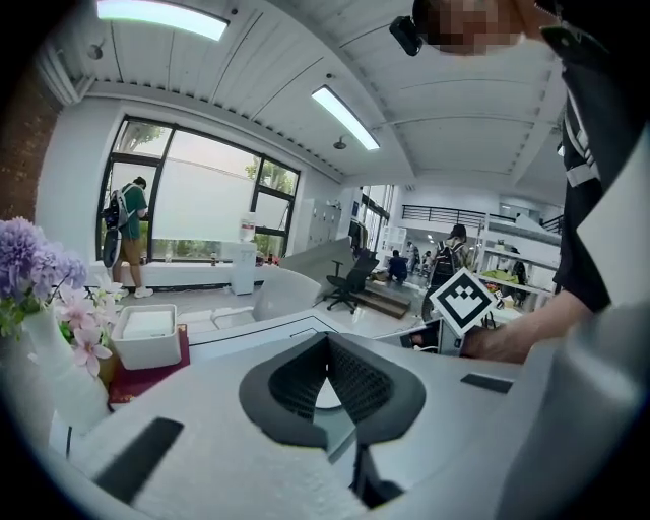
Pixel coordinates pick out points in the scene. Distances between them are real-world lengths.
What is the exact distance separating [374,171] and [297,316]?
3.705 m

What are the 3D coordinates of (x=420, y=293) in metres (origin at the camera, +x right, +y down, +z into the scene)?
(2.501, 0.897, 3.580)

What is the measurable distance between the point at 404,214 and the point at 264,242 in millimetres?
5053

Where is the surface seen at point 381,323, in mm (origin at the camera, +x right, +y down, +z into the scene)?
(876, 1012, 2210)

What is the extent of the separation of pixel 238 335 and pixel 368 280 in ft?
11.405

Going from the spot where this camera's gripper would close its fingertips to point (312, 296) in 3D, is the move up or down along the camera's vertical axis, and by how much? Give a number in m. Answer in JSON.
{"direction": "down", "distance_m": 0.144}

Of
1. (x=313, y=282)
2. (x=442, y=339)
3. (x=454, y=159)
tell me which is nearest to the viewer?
(x=442, y=339)

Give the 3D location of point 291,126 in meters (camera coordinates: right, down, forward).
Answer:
(-0.560, -2.242, 2.090)

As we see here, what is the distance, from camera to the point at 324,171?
3.323 metres

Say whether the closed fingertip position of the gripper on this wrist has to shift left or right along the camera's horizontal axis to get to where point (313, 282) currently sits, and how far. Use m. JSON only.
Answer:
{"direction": "left", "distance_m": 0.073}

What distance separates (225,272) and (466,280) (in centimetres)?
288.0

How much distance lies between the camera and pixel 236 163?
7.629ft

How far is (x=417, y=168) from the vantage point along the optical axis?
2578 millimetres

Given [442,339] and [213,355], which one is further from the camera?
[213,355]

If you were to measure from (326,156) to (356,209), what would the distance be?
6.794 feet

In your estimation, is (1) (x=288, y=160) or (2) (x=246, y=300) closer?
(2) (x=246, y=300)

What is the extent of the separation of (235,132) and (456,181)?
403.4cm

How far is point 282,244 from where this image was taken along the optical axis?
137.79 inches

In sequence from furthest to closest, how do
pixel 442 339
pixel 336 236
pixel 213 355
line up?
pixel 336 236 > pixel 213 355 > pixel 442 339

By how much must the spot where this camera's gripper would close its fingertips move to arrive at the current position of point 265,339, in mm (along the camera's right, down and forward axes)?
(-182, 184, 292)

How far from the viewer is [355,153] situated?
269.2cm

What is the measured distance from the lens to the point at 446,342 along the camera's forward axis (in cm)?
14.8

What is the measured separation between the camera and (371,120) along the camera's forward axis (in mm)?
1670

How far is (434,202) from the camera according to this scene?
4710mm

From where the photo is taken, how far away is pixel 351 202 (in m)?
4.459

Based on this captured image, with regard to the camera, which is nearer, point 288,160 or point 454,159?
point 454,159

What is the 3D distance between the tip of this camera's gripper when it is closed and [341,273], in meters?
3.180
